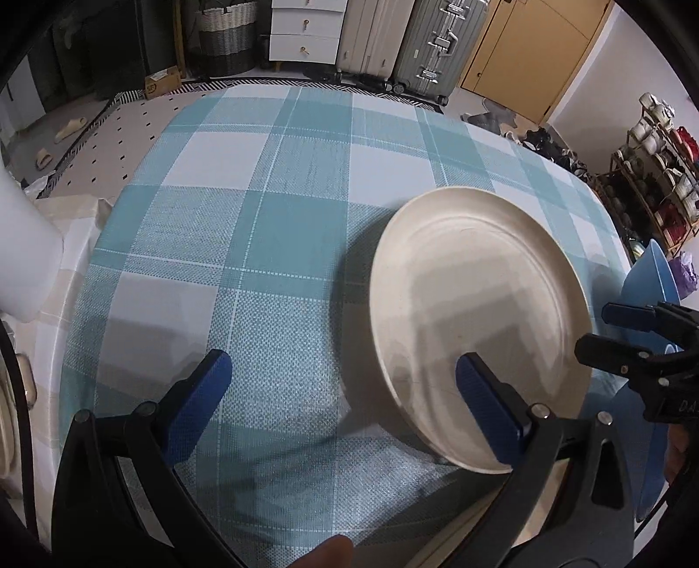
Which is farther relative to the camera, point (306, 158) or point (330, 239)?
point (306, 158)

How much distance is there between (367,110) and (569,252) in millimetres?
332

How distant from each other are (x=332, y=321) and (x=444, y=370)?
3.37 inches

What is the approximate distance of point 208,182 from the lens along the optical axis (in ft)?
0.691

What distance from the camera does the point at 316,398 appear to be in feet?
0.493

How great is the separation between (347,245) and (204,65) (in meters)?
2.022

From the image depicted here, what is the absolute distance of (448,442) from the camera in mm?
139

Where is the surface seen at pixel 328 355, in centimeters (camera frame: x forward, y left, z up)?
(16.3, 0.8, -5.2)

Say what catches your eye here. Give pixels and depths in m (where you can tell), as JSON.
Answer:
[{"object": "cream plate", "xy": [476, 302], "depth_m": 0.198}, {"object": "white cylinder", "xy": [22, 254]}, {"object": "table", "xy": [271, 245], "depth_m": 0.192}]

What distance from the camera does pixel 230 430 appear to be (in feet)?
0.432

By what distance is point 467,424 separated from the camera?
0.493ft

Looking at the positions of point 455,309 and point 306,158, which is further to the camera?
point 306,158

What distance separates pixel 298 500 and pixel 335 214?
0.210 meters

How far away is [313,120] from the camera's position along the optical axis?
0.273 m

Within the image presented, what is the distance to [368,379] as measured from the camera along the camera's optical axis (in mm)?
161

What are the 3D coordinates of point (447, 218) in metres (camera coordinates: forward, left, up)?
(0.215, -0.092, 0.048)

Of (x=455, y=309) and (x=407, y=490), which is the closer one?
(x=407, y=490)

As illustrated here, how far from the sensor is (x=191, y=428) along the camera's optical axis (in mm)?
71
